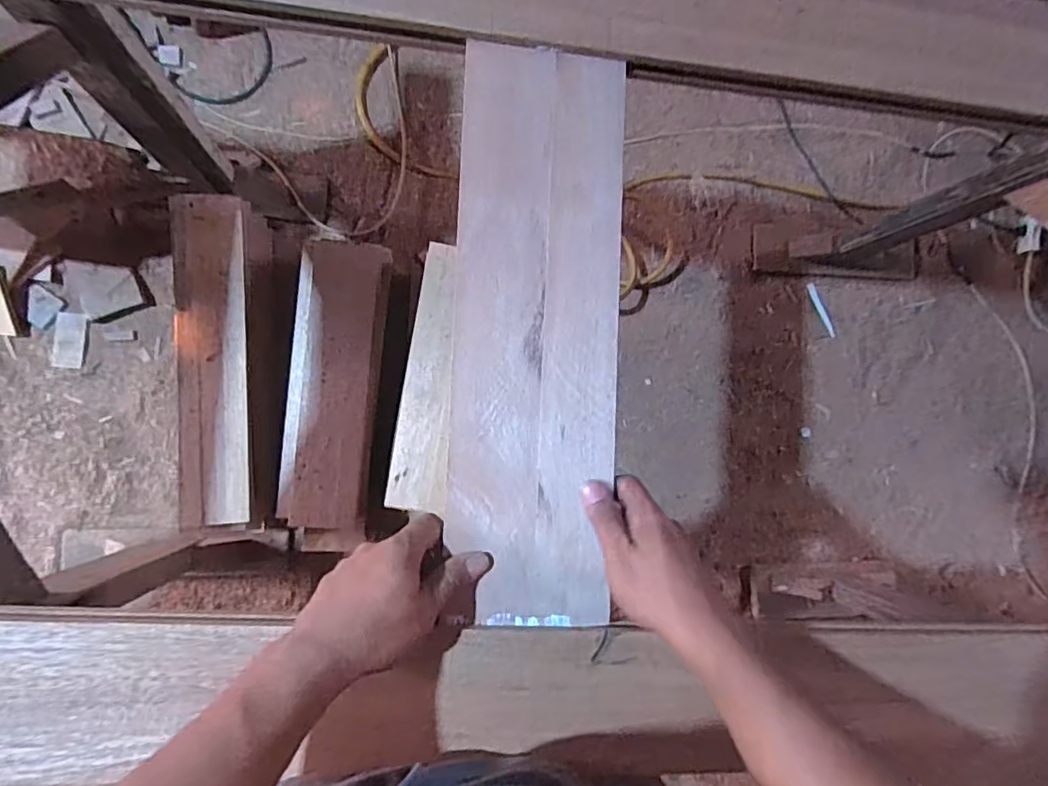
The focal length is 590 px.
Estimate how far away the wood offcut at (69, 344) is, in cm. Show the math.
Edges: (72, 312), (66, 370)
Actual size ≈ 11.1 cm
Size in the image = √((72 - 66)² + (370 - 312)²) = 58 px
Depth = focal length · actual size / size in the image = 590 · 11.1 / 58 = 112.9 cm
